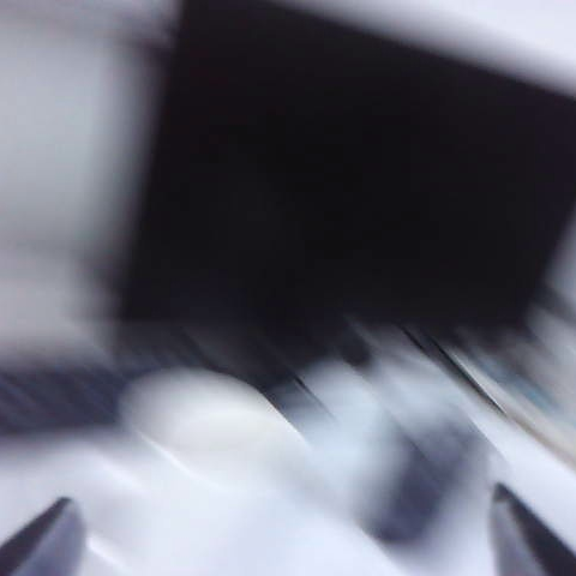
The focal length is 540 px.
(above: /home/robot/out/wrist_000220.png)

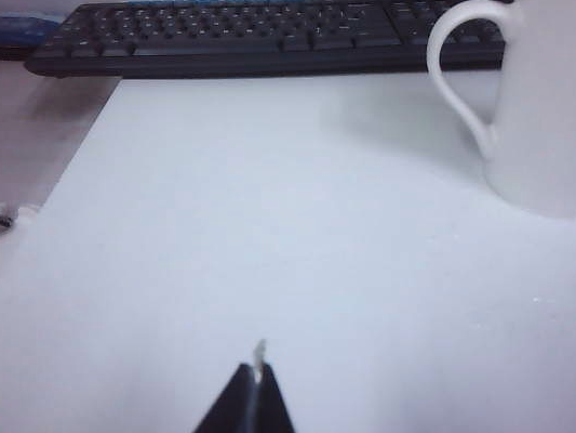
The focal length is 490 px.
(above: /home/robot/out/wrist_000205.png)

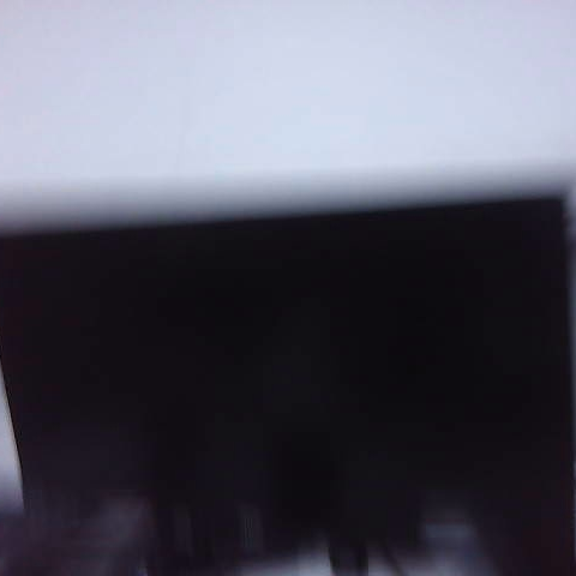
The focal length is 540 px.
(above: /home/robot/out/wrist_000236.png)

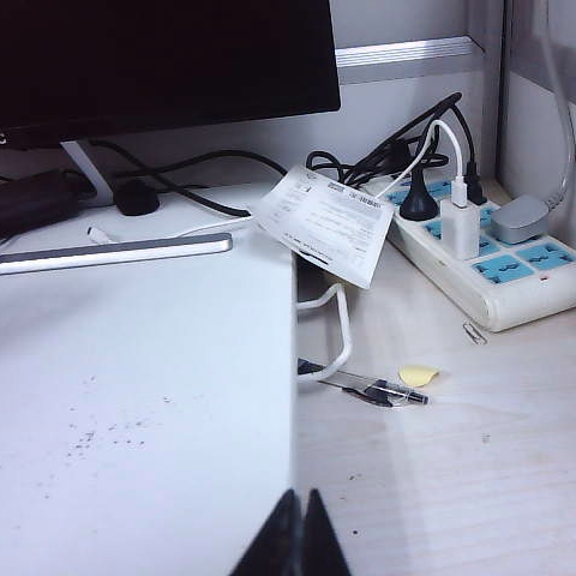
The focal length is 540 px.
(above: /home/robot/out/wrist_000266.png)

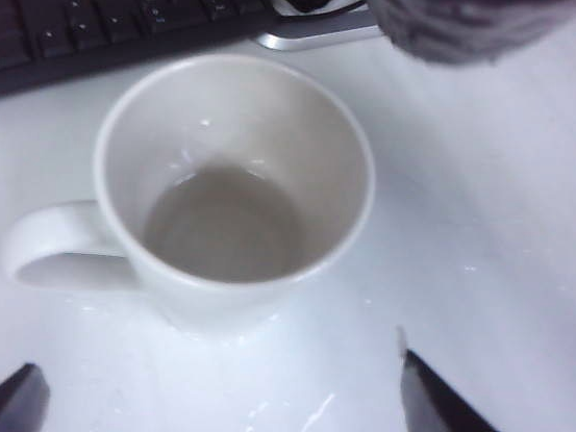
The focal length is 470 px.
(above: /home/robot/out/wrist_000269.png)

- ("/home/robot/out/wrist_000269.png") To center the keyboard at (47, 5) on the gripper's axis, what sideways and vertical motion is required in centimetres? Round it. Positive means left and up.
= 12, 3
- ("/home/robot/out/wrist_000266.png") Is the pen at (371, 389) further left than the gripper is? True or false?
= false
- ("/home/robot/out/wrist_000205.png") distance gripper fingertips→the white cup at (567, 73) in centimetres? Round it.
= 19
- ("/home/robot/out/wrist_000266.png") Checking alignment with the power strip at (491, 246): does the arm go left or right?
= right
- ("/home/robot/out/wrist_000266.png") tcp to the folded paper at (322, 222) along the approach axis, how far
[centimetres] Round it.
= 35
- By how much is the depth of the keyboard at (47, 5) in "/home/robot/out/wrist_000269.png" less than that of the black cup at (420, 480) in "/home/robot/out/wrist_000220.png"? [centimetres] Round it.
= 15
